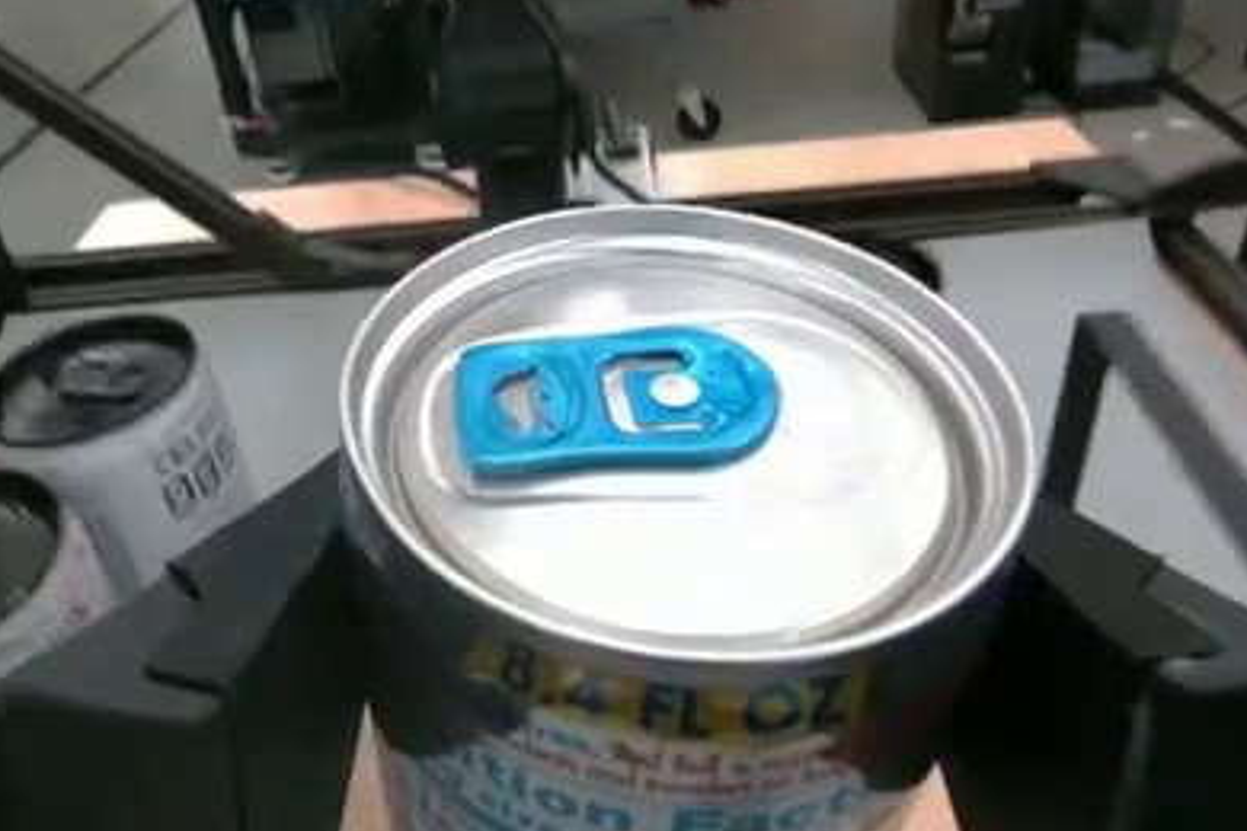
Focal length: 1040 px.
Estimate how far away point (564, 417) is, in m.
0.080
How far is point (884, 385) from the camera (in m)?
0.086
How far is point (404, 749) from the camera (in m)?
0.085
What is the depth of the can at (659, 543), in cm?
7.4
